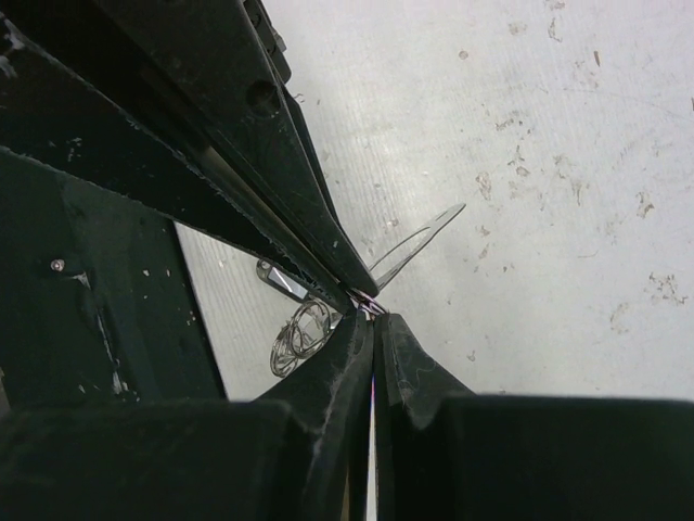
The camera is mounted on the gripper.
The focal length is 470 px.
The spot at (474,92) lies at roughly 35.3cm from the camera.
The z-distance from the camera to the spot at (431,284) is 34.9cm.
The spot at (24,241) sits 33.4cm from the camera.
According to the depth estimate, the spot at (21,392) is 33.4cm from the camera.
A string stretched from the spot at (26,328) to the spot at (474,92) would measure 36.0cm.
